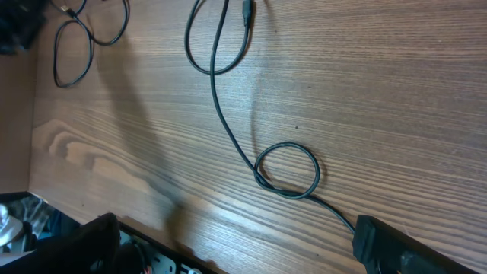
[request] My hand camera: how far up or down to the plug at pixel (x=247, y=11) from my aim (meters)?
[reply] You need 0.089 m up.
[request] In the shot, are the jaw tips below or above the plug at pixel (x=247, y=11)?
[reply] The jaw tips appear below the plug at pixel (x=247, y=11) in the shot.
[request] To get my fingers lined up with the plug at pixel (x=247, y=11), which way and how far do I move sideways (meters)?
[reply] Best guess: 0.007 m to the right.
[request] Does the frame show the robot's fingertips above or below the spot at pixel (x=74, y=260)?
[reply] The robot's fingertips appear above the spot at pixel (x=74, y=260) in the frame.
